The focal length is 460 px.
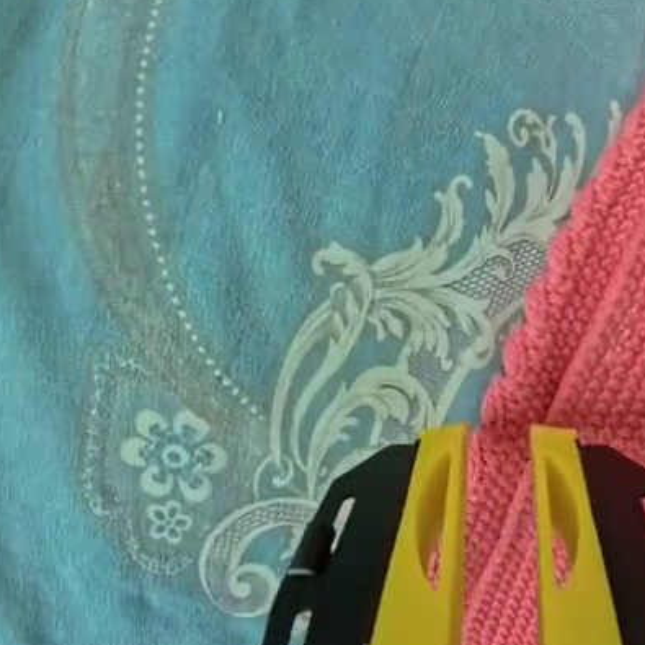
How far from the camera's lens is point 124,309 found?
161 mm

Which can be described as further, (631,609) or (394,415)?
(394,415)

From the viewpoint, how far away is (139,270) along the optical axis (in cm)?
16.0

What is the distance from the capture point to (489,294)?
0.189 m

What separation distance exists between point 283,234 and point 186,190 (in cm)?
3.7

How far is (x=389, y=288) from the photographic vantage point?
0.591 ft

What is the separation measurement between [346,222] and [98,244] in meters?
0.086

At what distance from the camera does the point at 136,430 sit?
16.8cm

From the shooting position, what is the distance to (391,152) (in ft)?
0.558

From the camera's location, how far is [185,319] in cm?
16.6

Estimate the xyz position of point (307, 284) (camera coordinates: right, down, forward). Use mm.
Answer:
(-6, -14, 173)

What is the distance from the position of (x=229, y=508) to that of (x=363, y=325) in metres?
0.091

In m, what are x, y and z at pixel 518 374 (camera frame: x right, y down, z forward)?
(0.082, 0.020, 0.181)

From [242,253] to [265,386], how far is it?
49 millimetres

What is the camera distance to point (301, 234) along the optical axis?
0.556ft

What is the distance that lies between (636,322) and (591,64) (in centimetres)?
12.4

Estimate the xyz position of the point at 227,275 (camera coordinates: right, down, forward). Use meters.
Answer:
(-0.033, -0.017, 0.167)

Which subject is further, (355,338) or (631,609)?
(355,338)

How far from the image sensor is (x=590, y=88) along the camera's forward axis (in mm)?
179
